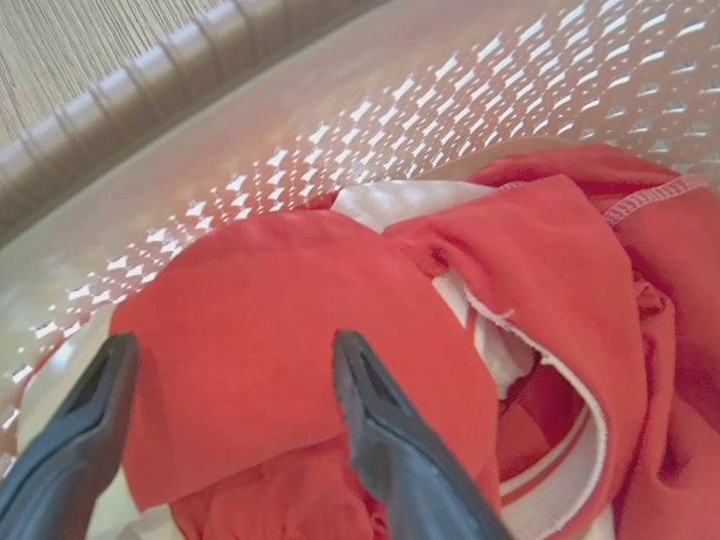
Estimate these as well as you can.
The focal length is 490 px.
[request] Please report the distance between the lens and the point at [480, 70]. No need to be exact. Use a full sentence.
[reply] Measured from the camera, the point at [480, 70] is 5 inches away.
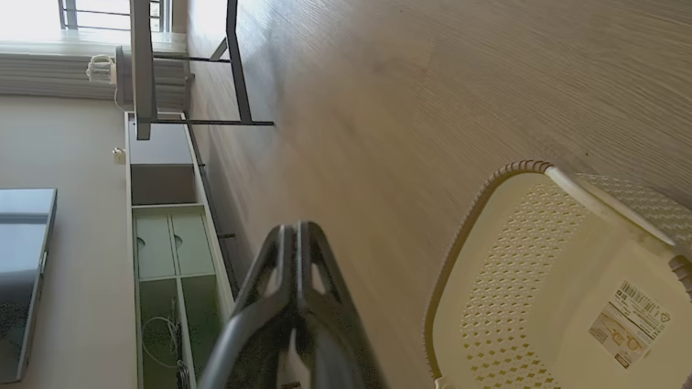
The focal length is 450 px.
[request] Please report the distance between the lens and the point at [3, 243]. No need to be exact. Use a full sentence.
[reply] Measured from the camera, the point at [3, 243] is 74 inches away.
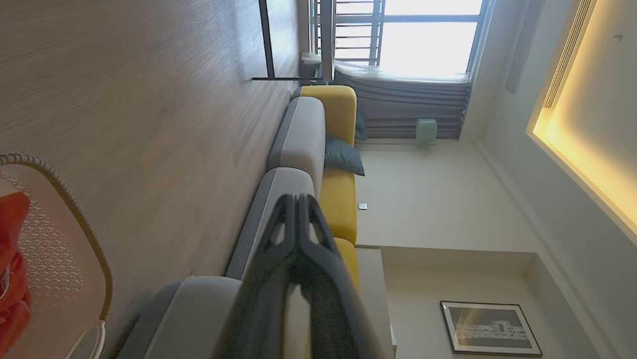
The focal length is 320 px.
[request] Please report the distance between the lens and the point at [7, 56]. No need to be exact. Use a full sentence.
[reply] Measured from the camera, the point at [7, 56] is 17 inches away.
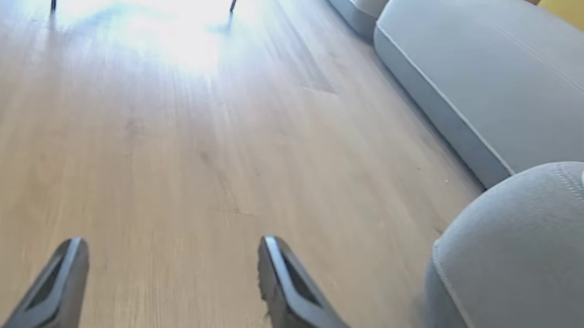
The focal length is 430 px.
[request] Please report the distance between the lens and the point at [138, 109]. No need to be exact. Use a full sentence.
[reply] Measured from the camera, the point at [138, 109] is 38 inches away.
